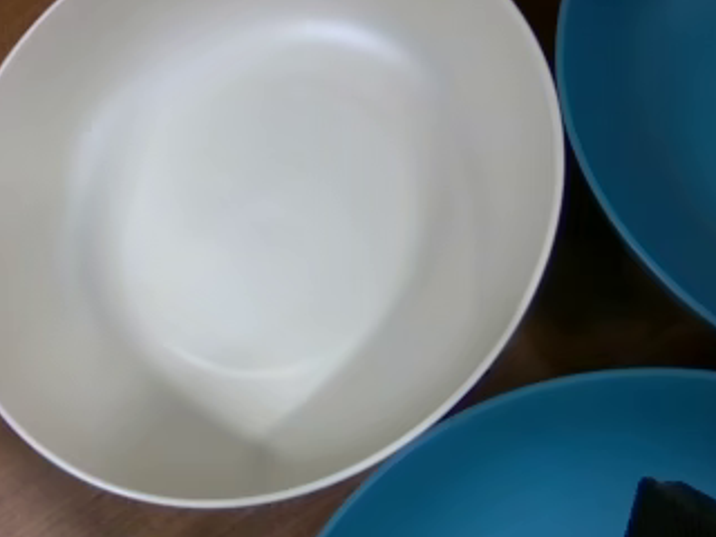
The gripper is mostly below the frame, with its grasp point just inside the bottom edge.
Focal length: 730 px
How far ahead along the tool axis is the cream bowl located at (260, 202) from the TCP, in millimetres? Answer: The cream bowl located at (260, 202): 183mm.
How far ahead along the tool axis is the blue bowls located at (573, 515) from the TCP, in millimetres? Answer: The blue bowls located at (573, 515): 84mm.
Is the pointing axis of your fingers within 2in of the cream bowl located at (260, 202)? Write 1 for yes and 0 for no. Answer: 1
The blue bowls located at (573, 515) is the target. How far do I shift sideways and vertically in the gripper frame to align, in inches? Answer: The gripper should go 3.0in right and 3.3in down.
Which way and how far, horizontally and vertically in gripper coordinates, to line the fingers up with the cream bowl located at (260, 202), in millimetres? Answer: Move 16mm left and 27mm down.
